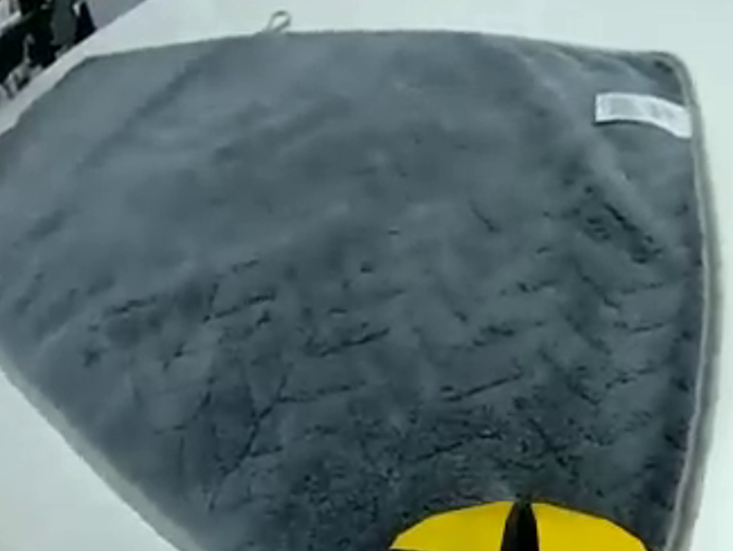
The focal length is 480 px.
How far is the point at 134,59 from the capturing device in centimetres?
45.8

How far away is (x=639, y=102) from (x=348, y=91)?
6.45 inches

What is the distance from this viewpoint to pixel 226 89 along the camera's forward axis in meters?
0.32

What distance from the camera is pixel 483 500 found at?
11.2 centimetres

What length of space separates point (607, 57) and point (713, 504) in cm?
26.3

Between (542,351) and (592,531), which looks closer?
(592,531)

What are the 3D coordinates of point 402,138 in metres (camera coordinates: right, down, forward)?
(0.015, -0.065, 0.222)

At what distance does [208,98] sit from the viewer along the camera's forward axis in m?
0.32

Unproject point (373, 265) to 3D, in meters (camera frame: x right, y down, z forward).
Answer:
(0.002, -0.003, 0.167)

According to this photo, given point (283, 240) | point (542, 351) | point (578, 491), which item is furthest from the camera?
point (283, 240)

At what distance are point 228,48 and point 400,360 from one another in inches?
14.20

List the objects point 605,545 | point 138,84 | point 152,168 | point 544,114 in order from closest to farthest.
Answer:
point 605,545 < point 544,114 < point 152,168 < point 138,84

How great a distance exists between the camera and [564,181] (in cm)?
17.5

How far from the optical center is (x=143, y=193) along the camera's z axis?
24.9 cm

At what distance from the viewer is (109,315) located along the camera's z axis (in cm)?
18.9

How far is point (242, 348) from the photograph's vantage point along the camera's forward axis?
159mm

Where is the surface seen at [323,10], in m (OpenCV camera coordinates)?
(-0.057, -0.253, 0.415)

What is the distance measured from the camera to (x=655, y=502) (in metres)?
0.10

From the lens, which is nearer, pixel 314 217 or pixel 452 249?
pixel 452 249

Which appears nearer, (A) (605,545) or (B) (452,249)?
(A) (605,545)

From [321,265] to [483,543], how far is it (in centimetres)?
11.3

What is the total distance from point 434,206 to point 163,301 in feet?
0.38

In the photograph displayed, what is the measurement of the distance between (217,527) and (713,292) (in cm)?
17.9
